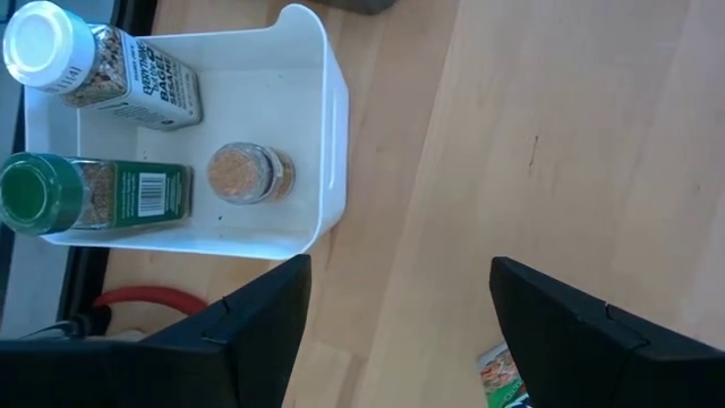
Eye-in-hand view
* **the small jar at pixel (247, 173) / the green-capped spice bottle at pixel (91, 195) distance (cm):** 8.6
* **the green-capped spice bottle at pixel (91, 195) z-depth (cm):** 20.5
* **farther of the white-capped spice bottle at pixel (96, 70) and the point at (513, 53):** point at (513, 53)
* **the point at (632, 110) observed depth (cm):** 23.9
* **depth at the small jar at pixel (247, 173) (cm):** 22.2
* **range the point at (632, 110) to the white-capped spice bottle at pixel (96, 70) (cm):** 32.9
